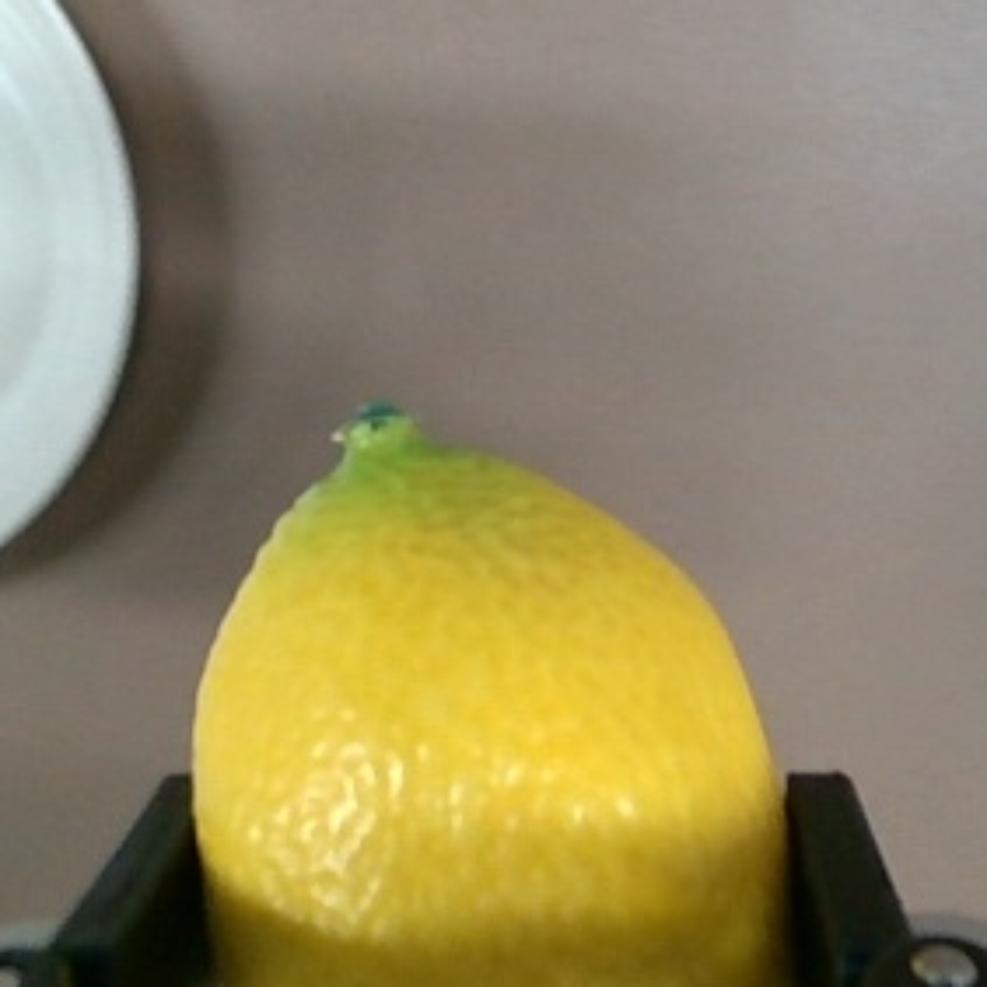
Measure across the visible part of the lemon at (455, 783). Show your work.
Actual size ≈ 6.0 cm
Opposite edges: (197, 783), (778, 783)
Size in the image = 778 - 197 = 581 px
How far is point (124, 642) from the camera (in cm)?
36.6
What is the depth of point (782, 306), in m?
0.342
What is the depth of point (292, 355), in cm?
35.1
